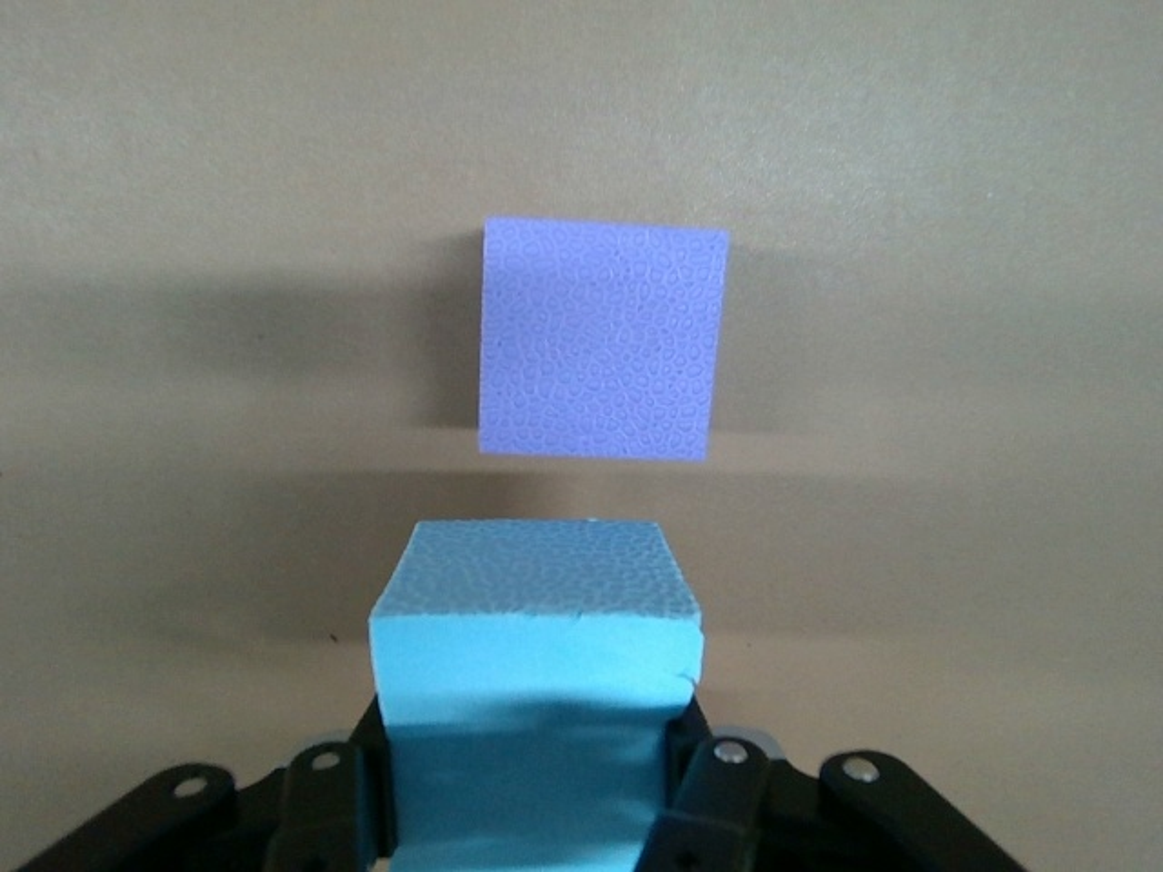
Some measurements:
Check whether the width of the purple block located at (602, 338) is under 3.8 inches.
yes
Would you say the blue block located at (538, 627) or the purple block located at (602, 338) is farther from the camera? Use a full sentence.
Between the blue block located at (538, 627) and the purple block located at (602, 338), the more distant from the lens is the purple block.
